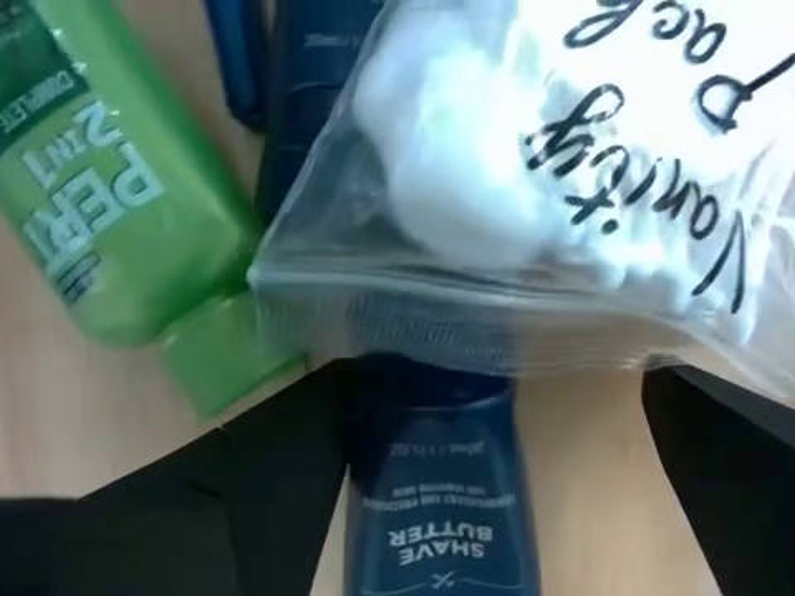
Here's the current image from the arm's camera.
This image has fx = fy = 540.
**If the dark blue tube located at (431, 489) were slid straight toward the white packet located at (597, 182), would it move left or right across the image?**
right

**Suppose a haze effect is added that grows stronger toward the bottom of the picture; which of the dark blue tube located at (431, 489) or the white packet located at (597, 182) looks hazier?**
the dark blue tube

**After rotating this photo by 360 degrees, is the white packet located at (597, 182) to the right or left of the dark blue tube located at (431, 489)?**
right

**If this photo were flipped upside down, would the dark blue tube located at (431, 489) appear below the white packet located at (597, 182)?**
no

